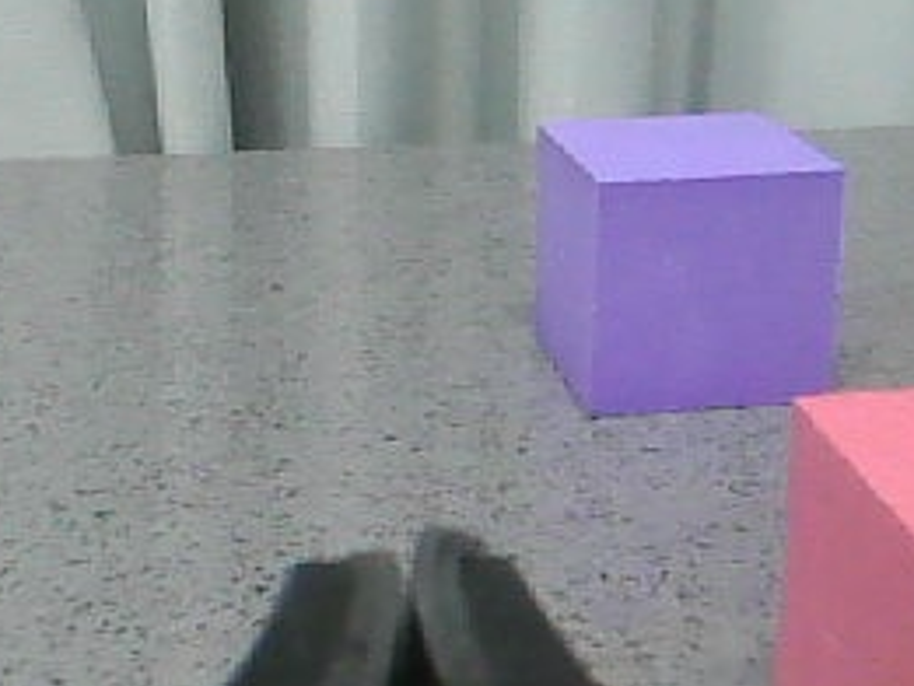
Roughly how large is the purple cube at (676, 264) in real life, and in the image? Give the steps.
Real size ≈ 7.8 cm
Edges: (537, 264), (838, 264)
Size in the image = 838 − 537 = 301 px
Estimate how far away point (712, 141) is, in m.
0.430
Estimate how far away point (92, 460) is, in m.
0.394
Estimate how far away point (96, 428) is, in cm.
41.1
